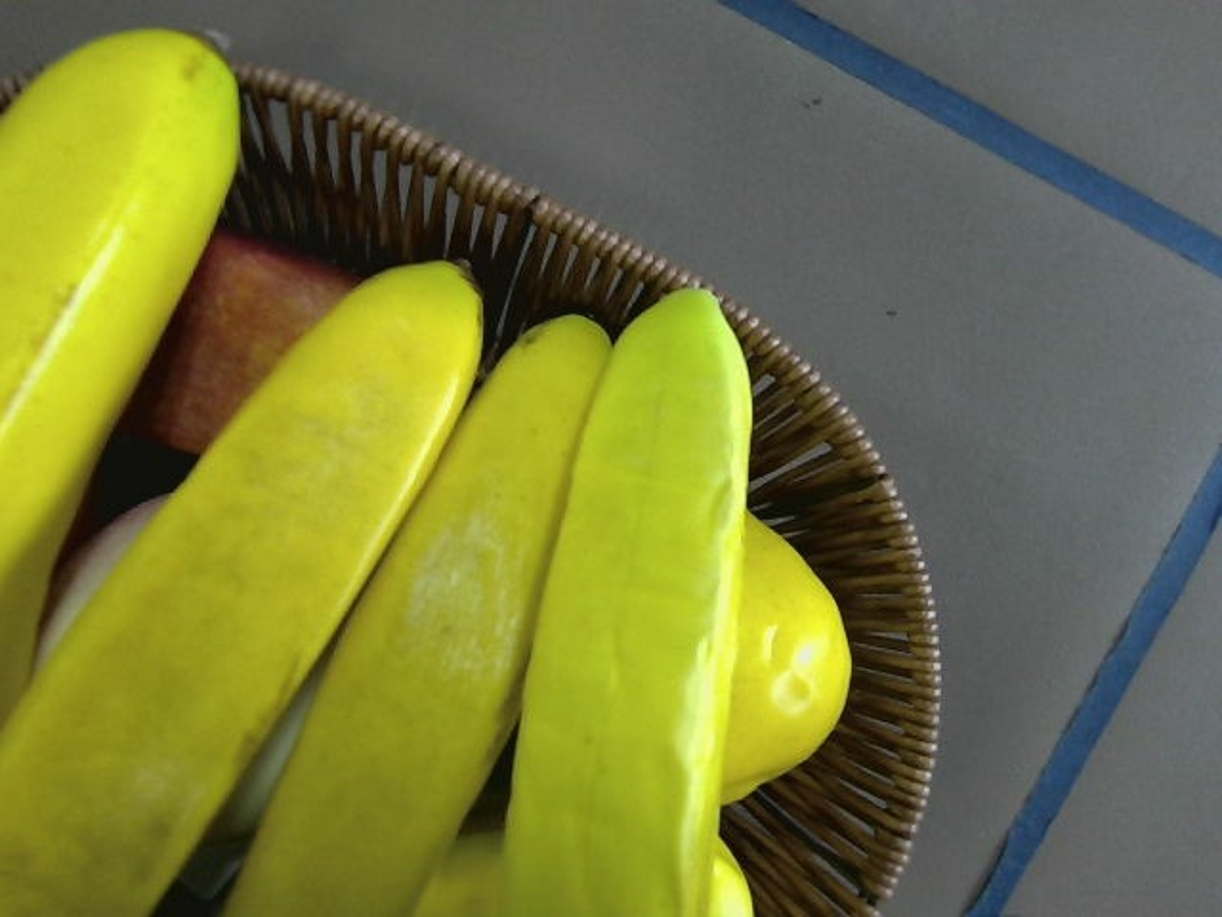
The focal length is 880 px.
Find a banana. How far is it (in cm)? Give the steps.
Position in the image: (128, 740)
Endpoints: (141, 533), (320, 651)
Size in pixels = sqrt((320 - 141)^2 + (651 - 533)^2) = 214 px
True size ≈ 3.7 cm
Distance from the camera = focal length * true size / size in pixels = 880 * 3.7 / 214 = 15.2 cm
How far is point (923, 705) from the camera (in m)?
0.215
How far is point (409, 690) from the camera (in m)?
0.160
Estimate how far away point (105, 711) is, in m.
0.144
